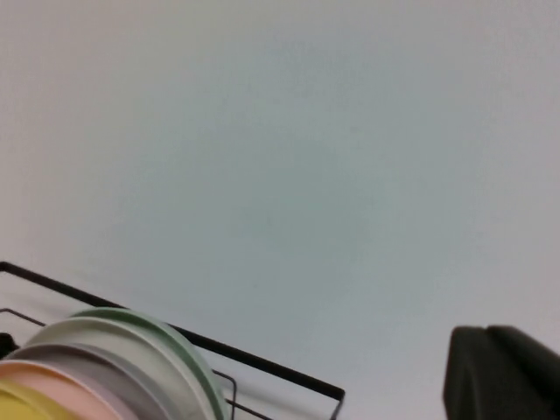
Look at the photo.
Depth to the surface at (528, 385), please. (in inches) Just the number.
3.5
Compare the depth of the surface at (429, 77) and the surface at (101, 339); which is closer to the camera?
surface at (101, 339)
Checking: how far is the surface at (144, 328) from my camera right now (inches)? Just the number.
11.4
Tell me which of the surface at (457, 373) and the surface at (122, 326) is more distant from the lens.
surface at (122, 326)
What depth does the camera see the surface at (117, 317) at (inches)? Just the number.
11.6
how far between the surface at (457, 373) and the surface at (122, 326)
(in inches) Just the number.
8.2
